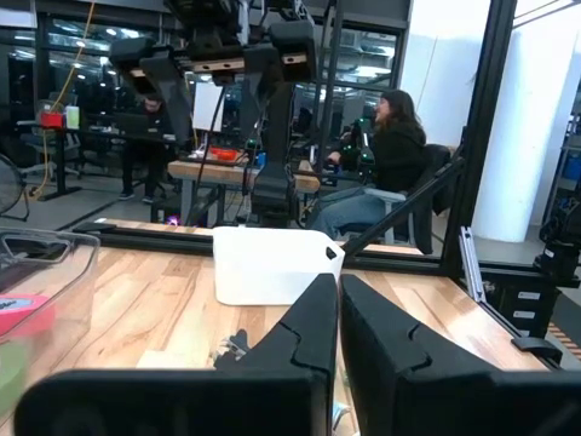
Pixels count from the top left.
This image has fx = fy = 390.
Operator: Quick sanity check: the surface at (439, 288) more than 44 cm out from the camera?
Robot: yes
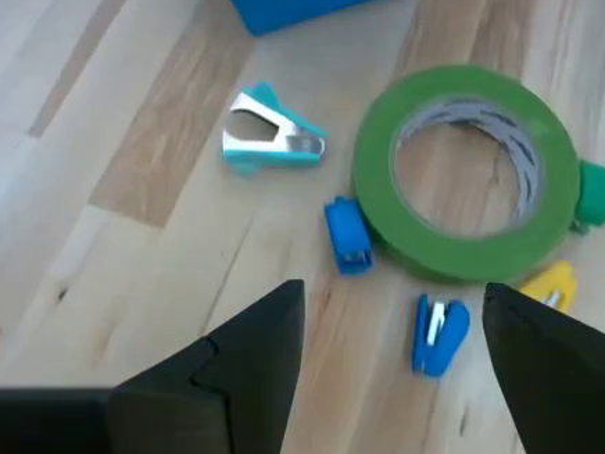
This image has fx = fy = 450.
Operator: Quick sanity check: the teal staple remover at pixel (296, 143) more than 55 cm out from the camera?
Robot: no
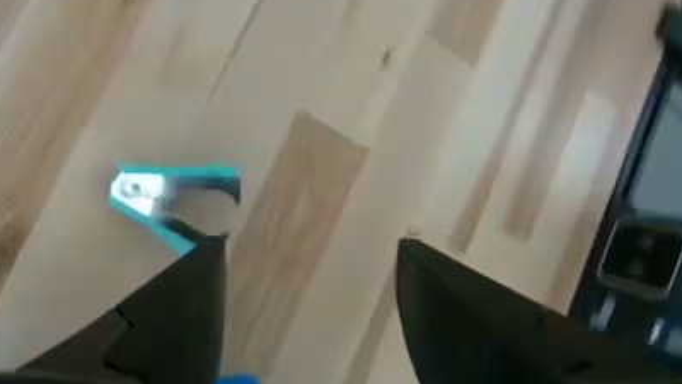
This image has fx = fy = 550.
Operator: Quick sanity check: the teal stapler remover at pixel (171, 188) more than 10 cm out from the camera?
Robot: yes
